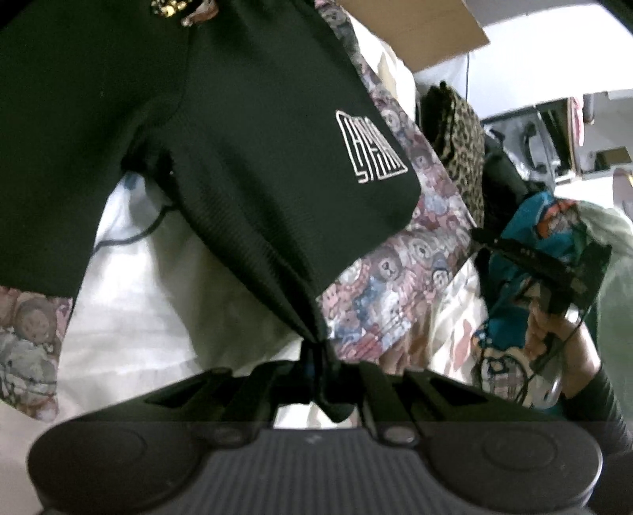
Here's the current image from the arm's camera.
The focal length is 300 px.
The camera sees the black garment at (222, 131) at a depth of 171 mm.
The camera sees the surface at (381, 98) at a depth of 344 mm.
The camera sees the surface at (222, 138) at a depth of 171 mm.
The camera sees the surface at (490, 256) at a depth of 574 mm.
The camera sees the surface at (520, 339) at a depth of 489 mm.
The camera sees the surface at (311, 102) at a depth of 253 mm.
